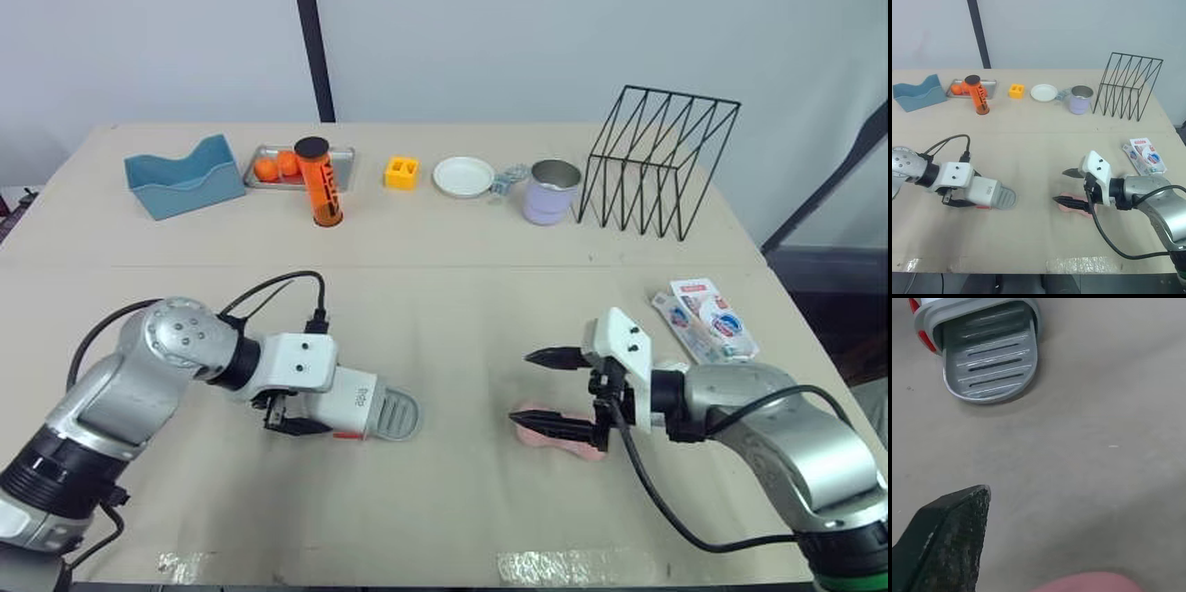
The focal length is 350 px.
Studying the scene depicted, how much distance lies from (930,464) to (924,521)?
0.115 meters

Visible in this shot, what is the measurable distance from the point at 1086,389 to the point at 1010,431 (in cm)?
4.6

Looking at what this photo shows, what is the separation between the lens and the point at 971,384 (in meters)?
0.208

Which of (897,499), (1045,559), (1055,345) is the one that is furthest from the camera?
(1055,345)

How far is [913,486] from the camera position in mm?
177

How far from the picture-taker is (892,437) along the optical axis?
20.0 centimetres

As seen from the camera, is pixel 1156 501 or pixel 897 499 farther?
pixel 897 499

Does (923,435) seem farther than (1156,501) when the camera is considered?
Yes

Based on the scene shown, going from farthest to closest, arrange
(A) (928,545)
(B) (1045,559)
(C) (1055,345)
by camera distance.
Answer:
1. (C) (1055,345)
2. (B) (1045,559)
3. (A) (928,545)

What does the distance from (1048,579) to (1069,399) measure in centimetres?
9.4

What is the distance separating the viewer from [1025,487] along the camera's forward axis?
0.163 m

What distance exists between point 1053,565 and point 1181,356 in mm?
132

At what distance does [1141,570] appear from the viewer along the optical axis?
129 millimetres

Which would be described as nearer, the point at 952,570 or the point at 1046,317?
the point at 952,570

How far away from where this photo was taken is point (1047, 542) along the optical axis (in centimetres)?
14.5

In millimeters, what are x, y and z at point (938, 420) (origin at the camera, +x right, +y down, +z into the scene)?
(-54, -13, 200)

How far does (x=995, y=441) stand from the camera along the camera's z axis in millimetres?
183

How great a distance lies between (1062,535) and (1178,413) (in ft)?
0.273

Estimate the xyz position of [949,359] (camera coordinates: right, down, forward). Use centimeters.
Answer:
(-5.2, -5.0, 21.8)

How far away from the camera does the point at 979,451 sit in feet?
0.595

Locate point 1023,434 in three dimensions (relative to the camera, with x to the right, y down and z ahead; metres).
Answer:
(-0.008, -0.005, 0.182)

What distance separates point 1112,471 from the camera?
158 millimetres

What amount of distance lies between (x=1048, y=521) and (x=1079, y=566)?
0.078 feet
